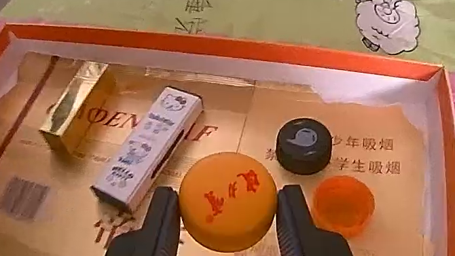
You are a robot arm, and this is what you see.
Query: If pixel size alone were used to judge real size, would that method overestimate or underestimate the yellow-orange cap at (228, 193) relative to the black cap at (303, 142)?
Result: overestimate
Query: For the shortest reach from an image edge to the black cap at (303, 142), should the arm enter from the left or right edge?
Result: right
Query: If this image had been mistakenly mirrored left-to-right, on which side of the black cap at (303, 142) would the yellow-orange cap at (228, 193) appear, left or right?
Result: right
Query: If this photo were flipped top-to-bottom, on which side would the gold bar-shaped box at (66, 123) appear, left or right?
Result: left
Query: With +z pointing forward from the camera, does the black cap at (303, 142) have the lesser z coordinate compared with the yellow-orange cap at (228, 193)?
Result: no
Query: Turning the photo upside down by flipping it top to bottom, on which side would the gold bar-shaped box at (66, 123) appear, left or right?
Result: left
